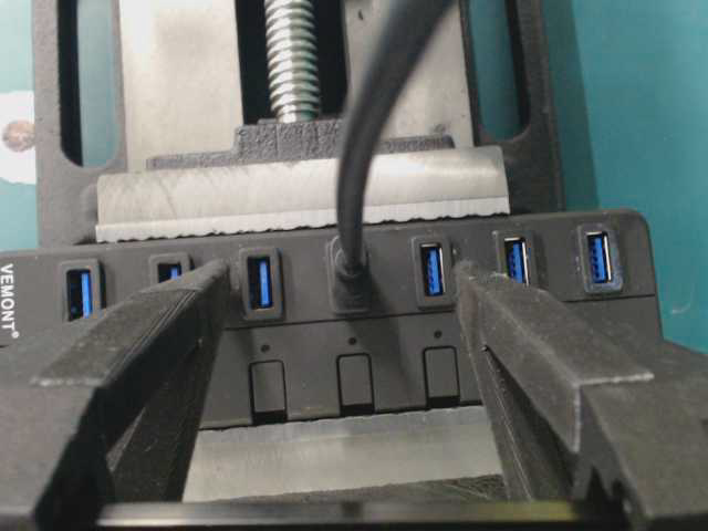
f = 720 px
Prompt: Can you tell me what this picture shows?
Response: A black USB hub with blue ports and one cable plugged in sits in a metal vise, seen between two dark gripper fingers.

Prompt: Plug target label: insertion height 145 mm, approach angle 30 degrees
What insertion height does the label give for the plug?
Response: 145 mm

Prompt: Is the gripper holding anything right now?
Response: No, its fingers look open and empty

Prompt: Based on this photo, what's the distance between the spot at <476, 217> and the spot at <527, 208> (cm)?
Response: 4.9

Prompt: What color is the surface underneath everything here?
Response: Teal or blue-green

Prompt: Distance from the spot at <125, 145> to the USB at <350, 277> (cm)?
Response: 9.3

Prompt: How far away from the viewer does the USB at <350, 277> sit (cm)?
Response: 16.8

